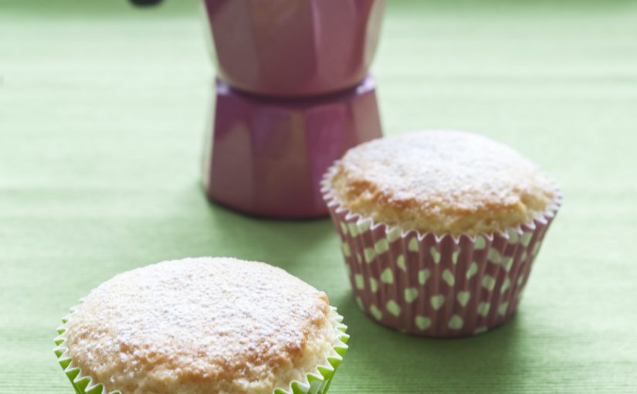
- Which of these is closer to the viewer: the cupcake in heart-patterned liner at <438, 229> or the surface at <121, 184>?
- the cupcake in heart-patterned liner at <438, 229>
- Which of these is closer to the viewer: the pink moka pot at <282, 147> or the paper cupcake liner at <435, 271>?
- the paper cupcake liner
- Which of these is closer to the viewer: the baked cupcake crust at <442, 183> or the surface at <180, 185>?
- the baked cupcake crust at <442, 183>
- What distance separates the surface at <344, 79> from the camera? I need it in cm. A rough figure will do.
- 46 cm
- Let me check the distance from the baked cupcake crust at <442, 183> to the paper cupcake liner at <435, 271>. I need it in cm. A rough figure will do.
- 3 cm
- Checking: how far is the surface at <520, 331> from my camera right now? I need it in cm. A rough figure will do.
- 40 cm
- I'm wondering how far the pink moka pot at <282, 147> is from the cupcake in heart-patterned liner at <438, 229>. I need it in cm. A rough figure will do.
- 10 cm
